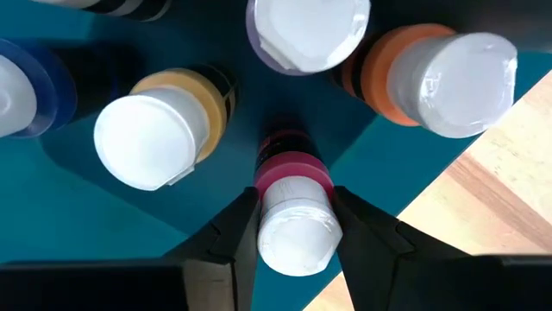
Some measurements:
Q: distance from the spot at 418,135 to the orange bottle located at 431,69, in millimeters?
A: ~76 millimetres
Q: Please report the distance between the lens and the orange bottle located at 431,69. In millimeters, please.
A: ~69 millimetres
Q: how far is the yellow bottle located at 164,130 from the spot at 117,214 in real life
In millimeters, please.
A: ~150 millimetres
